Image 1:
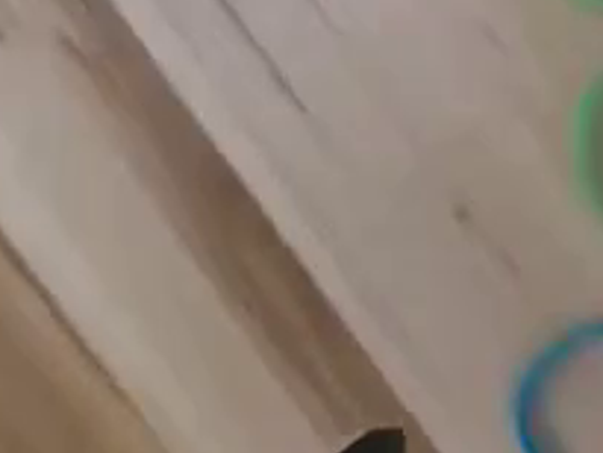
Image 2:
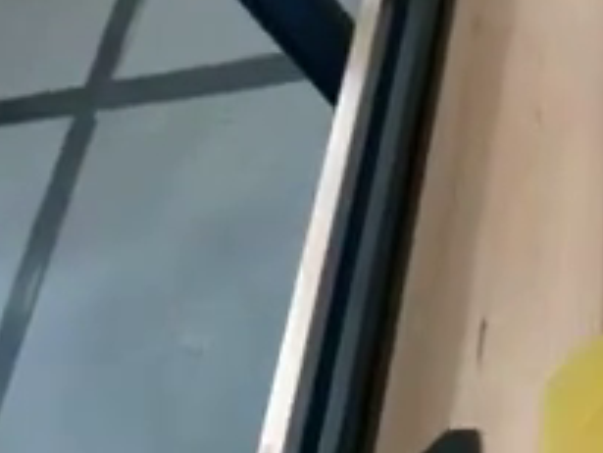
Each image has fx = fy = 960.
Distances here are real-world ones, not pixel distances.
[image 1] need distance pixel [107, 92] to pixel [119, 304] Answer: That's roughly 1.6 inches.
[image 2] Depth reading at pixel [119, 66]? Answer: Its depth is about 86.8 inches.
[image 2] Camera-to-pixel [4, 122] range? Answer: That's 92.4 inches.
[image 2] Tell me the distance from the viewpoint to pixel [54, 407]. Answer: Close to 71.1 inches.
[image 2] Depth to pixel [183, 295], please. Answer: The camera is 69.2 inches from pixel [183, 295].
